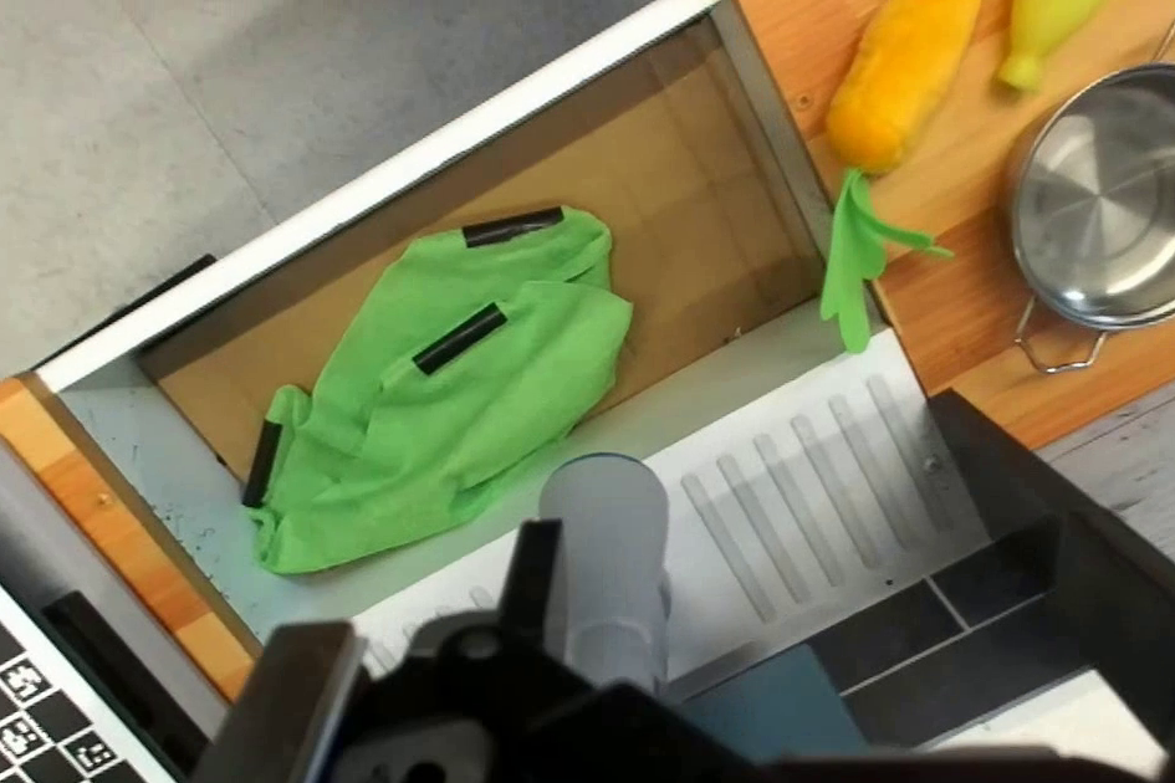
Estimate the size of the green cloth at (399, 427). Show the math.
Actual size ≈ 23.5 cm
Opposite edges: (262, 564), (604, 223)
Size in pixels = sqrt((604 - 262)^2 + (564 - 223)^2) = 483 px
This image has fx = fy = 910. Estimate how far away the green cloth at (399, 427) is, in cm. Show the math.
Depth = focal length * actual size / size in pixels = 910 * 23.5 / 483 = 44.3 cm
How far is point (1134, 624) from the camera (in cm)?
13.7
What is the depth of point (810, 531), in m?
0.404
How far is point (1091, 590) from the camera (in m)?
0.150
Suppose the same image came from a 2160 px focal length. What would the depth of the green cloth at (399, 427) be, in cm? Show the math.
Depth = focal length * actual size / size in pixels = 2160 * 23.5 / 483 = 105.1 cm
